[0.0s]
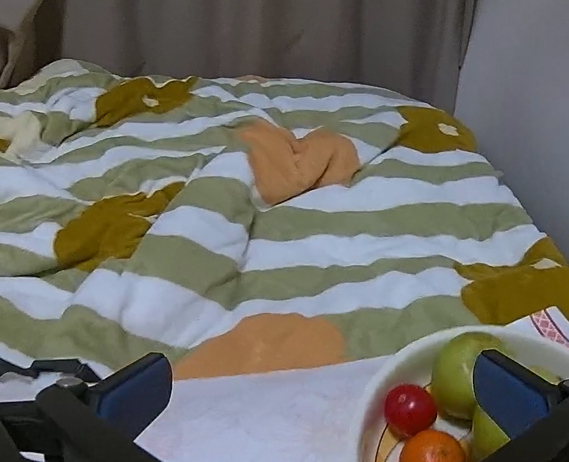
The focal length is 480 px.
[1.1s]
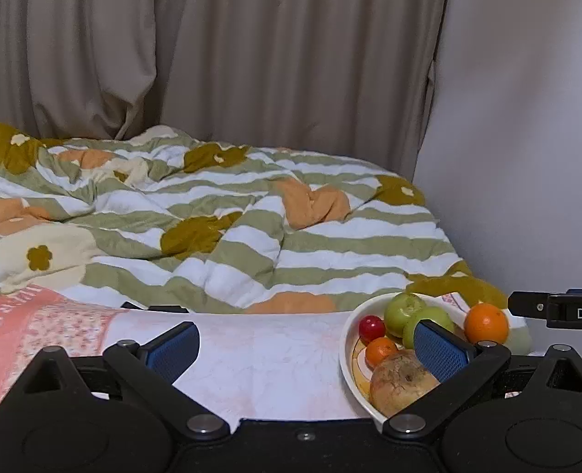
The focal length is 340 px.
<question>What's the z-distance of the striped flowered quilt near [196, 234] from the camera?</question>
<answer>about 0.769 metres</answer>
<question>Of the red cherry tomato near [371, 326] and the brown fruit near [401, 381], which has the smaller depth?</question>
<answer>the brown fruit</answer>
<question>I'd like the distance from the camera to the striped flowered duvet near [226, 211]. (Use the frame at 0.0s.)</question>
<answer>about 0.681 metres</answer>
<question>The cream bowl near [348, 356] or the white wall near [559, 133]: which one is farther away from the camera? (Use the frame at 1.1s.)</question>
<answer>the white wall</answer>
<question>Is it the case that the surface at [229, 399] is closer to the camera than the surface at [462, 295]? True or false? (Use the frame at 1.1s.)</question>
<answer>true</answer>
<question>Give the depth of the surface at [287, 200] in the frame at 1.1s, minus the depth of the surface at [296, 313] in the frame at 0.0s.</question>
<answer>0.352 metres</answer>
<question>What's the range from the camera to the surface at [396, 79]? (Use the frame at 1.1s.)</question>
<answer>about 1.275 metres</answer>
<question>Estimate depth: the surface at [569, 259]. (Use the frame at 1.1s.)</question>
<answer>about 0.621 metres</answer>
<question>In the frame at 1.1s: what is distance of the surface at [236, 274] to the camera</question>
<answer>about 0.660 metres</answer>
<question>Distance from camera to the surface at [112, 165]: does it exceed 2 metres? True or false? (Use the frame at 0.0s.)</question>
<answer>false</answer>
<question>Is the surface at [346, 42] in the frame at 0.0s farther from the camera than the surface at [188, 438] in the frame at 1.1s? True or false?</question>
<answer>true</answer>
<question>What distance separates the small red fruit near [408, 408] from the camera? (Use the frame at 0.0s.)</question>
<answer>about 0.249 metres</answer>
